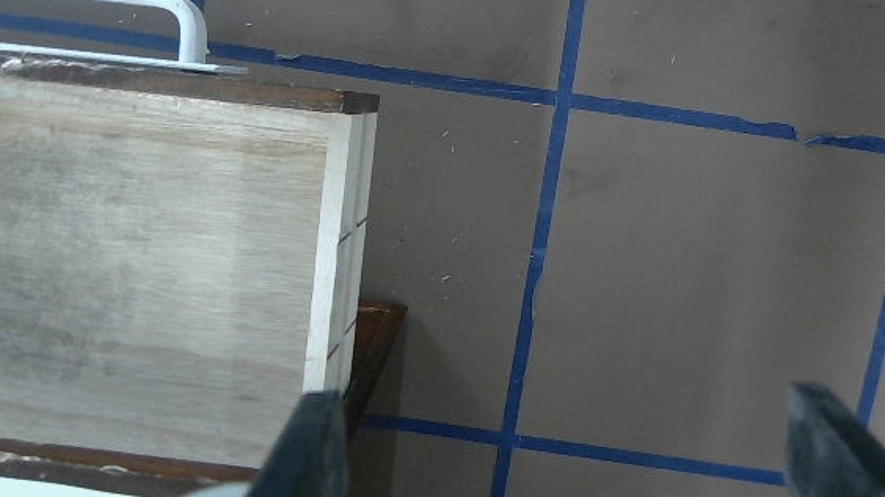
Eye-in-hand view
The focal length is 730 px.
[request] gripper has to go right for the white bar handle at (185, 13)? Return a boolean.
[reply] false
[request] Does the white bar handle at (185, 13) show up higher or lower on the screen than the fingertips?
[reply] higher
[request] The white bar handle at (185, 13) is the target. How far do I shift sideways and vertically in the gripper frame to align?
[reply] left: 15.3 cm, up: 9.7 cm
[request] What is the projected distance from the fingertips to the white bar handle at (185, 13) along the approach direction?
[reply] 16.7 cm
